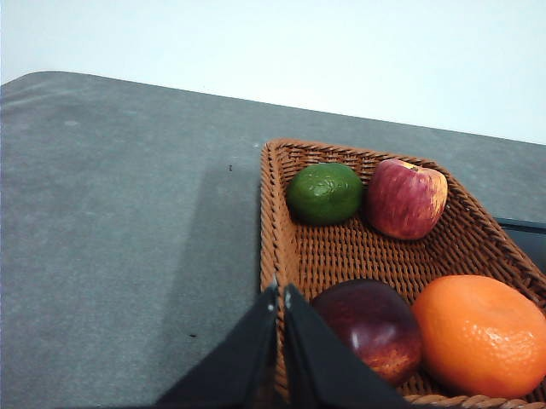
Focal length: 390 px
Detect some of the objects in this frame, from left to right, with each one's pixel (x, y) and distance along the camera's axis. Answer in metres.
1. red apple: [368, 316]; 0.200 m
2. red apple: [405, 200]; 0.337 m
3. brown wicker basket: [467, 239]; 0.335 m
4. orange fruit: [481, 336]; 0.209 m

